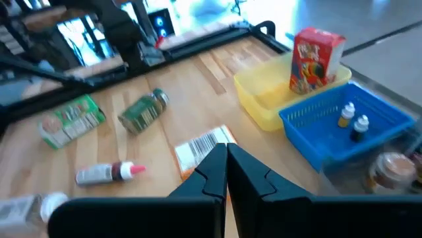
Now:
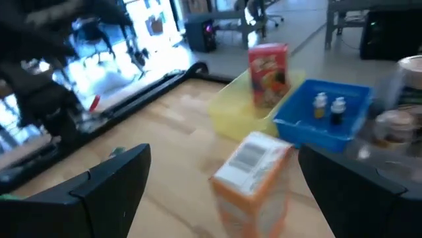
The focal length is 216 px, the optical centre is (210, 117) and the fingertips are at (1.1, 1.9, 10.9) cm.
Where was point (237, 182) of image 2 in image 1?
[182, 159]
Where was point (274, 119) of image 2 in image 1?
[279, 114]
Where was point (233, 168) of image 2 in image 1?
[188, 148]
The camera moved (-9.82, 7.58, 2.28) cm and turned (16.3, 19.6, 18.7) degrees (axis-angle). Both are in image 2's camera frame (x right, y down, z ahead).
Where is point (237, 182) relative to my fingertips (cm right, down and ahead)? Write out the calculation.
Same point in image 1: (182, 159)
Lens distortion: small
Without the rotation = (182, 159) rotated by (-16.3, -19.6, -18.7) degrees = (124, 259)
Parallax in x = 124 − 237 = -113 px
Pixels from centre = 124 − 210 = -86 px
Depth = (focal length × move right − pixels from centre × move ahead) ÷ parallax = (216 × (-9.82) − (-86) × 2.28) ÷ (-113) = (-2121.12 − (-196.08)) ÷ (-113) = -1925.04 ÷ (-113) = 17.0 cm
Right of the camera = (x − centre x) × depth ÷ focal length = (237 − 210) × 17.0 ÷ 216 = 2.1 cm
Down from the camera = (y − centre y) × depth ÷ focal length = (182 − 117) × 17.0 ÷ 216 = 5.1 cm
Offset = (right, down, depth) − fingertips = (2.1, 5.1, 17.0) − (1.1, 1.9, 10.9) = (1.0, 3.2, 6.1) cm
Between the fingers? no
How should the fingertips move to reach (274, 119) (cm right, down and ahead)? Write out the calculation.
Same point in image 1: (279, 114)
Lens distortion: small
Without the rotation = (279, 114) rotated by (-16.3, -19.6, -18.7) degrees = (210, 165)
Parallax in x = 210 − 274 = -64 px
Pixels from centre = 210 − 210 = 0 px
Depth = (focal length × move right − pixels from centre × move ahead) ÷ parallax = (216 × (-9.82) − 0 × 2.28) ÷ (-64) = (-2121.12 − 0) ÷ (-64) = -2121.12 ÷ (-64) = 33.1 cm
Right of the camera = (x − centre x) × depth ÷ focal length = (274 − 210) × 33.1 ÷ 216 = 9.8 cm
Down from the camera = (y − centre y) × depth ÷ focal length = (119 − 117) × 33.1 ÷ 216 = 0.3 cm
Offset = (right, down, depth) − fingertips = (9.8, 0.3, 33.1) − (1.1, 1.9, 10.9) = (8.7, -1.6, 22.2) cm
Between the fingers? no
